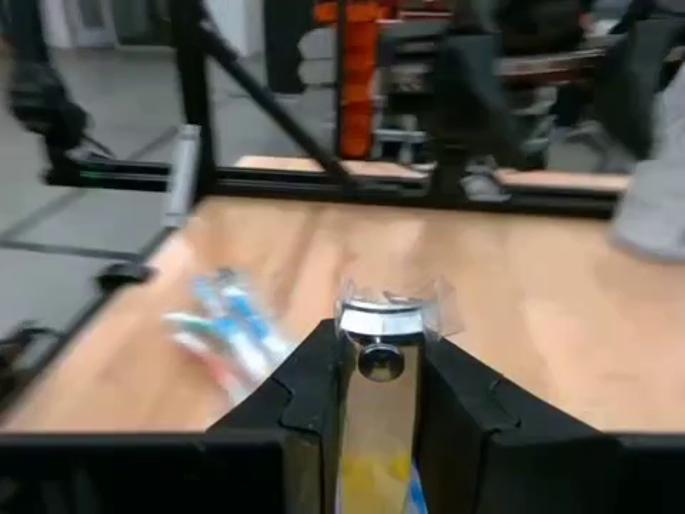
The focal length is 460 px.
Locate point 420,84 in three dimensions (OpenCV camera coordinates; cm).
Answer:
(4.4, -9.9, 26.6)

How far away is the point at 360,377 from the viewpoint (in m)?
0.09

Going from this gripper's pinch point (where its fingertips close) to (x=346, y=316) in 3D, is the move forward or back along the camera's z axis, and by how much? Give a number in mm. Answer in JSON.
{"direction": "back", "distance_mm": 19}

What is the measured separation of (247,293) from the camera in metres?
0.45

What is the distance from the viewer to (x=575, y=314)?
0.47m

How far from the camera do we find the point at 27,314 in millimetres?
1747

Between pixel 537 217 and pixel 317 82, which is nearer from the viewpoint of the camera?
pixel 537 217

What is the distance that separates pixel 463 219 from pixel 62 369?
0.51 m

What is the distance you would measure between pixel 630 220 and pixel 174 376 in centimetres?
54.6

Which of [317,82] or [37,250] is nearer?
[37,250]

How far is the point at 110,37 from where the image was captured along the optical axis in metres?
4.99

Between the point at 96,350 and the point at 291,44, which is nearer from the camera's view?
the point at 96,350

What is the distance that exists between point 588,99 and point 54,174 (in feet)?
2.44

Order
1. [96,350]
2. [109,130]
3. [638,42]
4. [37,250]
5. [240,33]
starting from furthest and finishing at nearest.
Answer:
[240,33] > [109,130] > [37,250] > [96,350] > [638,42]

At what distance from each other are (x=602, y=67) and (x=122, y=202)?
2.82m

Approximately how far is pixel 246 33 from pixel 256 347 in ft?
15.84

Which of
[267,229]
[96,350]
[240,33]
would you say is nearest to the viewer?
[96,350]

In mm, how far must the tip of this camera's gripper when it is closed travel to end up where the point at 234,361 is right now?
310

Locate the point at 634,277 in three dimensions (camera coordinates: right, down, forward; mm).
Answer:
(325, 23, 524)

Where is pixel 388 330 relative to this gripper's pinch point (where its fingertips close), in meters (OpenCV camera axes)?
(0.003, -0.005, -0.021)

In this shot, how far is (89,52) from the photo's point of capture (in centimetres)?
511.6

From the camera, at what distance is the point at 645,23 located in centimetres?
24.8

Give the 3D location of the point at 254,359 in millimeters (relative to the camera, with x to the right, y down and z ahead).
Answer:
(-73, 85, 379)

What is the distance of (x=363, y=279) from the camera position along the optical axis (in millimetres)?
514

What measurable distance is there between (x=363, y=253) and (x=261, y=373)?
232mm

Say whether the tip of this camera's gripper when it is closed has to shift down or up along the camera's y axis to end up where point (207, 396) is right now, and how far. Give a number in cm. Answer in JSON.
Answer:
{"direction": "down", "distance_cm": 9.2}

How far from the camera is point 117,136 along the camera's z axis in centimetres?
324.5
